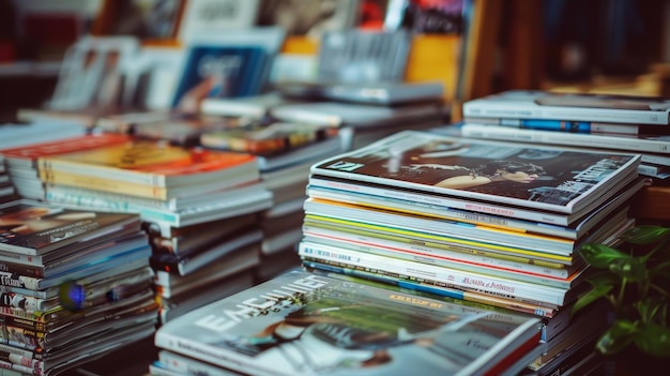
how long is the thing, the orange magazine cover located at <154, 164>
Answer: 0.267 metres
What's the span of the yellow magazine spine located at <440, 242> along its longest direction?
Answer: 0.264 metres
What's the straight distance from the orange magazine cover located at <154, 164> over to the colorful magazine spine located at <443, 274>?
Answer: 0.414 metres
Between the magazine spine located at <448, 262> and the orange magazine cover located at <154, 164>, which is further from where the shot was taken?
Answer: the orange magazine cover
